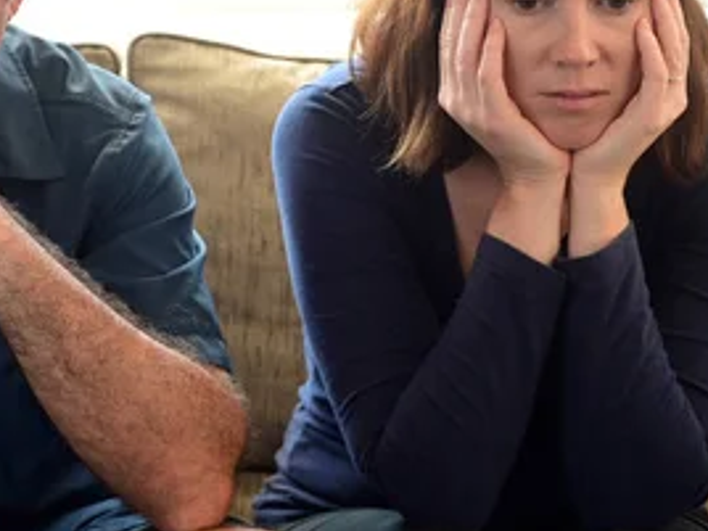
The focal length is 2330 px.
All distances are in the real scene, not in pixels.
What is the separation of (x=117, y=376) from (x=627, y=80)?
0.52 metres

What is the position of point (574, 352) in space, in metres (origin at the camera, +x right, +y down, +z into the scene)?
(0.19, 0.07, 2.00)

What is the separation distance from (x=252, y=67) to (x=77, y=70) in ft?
1.62

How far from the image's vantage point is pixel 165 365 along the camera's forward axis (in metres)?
1.96

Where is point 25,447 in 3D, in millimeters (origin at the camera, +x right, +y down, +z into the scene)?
(-293, 162, 2067)

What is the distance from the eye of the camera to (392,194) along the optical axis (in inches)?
82.9

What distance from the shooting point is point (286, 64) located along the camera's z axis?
8.77 ft

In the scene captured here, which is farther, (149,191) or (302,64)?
(302,64)

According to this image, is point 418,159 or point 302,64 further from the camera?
point 302,64

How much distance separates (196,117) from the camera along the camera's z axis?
2.61m

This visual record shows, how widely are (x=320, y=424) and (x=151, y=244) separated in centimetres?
24

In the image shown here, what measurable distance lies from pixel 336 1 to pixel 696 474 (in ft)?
3.78

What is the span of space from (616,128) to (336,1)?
101cm

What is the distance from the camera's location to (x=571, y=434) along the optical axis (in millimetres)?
2014

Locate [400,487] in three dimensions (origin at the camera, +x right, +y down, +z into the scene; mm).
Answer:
(39, 187, 1972)

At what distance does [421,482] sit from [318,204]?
27 centimetres

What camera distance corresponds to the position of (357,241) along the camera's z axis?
81.0 inches

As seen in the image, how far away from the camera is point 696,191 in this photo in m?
2.15

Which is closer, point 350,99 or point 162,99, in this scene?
point 350,99

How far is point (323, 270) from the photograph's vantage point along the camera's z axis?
80.6 inches

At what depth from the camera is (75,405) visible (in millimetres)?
1930
